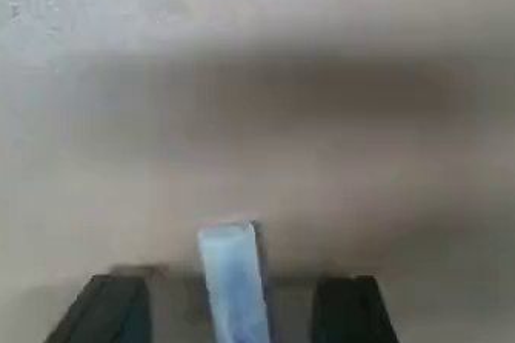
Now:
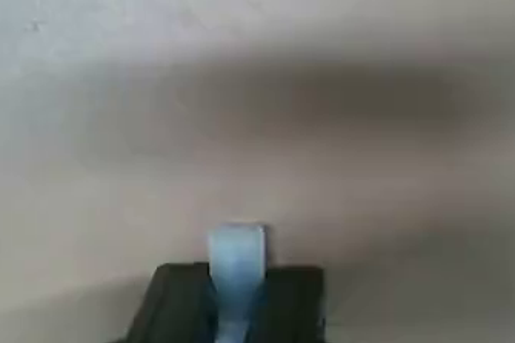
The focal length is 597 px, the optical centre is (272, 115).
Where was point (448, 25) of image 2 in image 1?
[446, 23]
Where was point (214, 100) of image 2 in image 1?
[206, 96]
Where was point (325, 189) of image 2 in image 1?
[317, 188]
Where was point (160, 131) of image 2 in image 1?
[150, 126]
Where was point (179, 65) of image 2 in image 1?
[170, 59]
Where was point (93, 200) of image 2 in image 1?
[79, 196]
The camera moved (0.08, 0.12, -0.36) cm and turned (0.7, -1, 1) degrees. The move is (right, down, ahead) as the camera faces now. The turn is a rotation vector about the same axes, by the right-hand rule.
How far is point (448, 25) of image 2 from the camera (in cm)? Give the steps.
In image 1: (446, 23)
Lens distortion: small
Without the rotation = (446, 23) rotated by (-0.7, 1, -1) degrees = (455, 27)
Parallax in x = 455 − 448 = 7 px, too small to triangulate
Depth by eye ≈ 16.2 cm
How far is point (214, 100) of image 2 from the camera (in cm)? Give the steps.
In image 1: (206, 96)
Lens distortion: small
Without the rotation = (206, 96) rotated by (-0.7, 1, -1) degrees = (216, 104)
Parallax in y = 104 − 100 = 4 px, too small to triangulate
Depth by eye ≈ 16.5 cm
